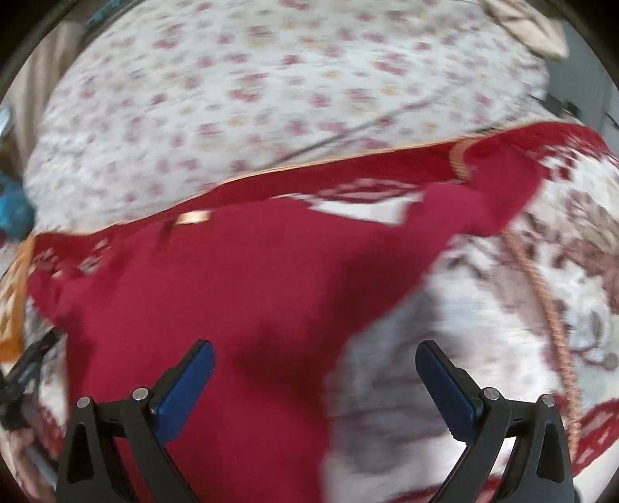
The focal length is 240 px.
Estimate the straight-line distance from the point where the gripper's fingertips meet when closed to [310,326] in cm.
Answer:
5.6

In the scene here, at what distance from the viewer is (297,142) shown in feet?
1.141

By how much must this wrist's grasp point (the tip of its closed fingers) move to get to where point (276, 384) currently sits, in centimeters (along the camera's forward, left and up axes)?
(3.4, 2.7, -4.5)

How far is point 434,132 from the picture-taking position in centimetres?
32.7

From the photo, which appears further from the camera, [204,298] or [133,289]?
[133,289]

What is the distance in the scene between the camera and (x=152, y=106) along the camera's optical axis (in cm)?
29.5

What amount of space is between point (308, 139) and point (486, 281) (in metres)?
0.327

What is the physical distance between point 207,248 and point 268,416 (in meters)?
0.196

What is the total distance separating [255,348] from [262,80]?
0.412 meters

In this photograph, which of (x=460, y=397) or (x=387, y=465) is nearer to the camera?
(x=460, y=397)

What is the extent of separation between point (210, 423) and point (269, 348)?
0.082 m

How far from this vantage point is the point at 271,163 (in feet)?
1.203

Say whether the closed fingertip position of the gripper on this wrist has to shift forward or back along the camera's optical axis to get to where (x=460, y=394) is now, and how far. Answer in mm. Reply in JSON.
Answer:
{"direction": "back", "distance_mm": 64}

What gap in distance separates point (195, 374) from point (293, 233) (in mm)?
179

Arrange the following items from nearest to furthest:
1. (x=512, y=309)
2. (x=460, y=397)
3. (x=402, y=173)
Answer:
1. (x=460, y=397)
2. (x=512, y=309)
3. (x=402, y=173)

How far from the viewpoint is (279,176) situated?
365mm

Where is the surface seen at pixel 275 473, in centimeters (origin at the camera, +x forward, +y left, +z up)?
(12.5, 2.6, -14.2)

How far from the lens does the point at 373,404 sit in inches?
5.91

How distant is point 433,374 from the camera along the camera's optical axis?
0.090m

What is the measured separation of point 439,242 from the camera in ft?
0.587

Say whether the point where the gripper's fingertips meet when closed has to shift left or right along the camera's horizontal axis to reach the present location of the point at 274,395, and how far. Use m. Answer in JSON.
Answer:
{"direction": "left", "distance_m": 0.028}

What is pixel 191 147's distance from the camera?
0.343m

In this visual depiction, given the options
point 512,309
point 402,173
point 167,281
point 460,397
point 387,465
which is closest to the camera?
point 460,397

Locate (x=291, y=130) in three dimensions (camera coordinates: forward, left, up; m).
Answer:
(0.337, 0.033, 0.234)

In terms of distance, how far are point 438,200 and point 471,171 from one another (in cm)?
16.7

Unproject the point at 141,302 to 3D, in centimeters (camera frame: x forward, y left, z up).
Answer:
(22.9, 20.1, -3.3)

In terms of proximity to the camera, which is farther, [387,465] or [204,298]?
[204,298]
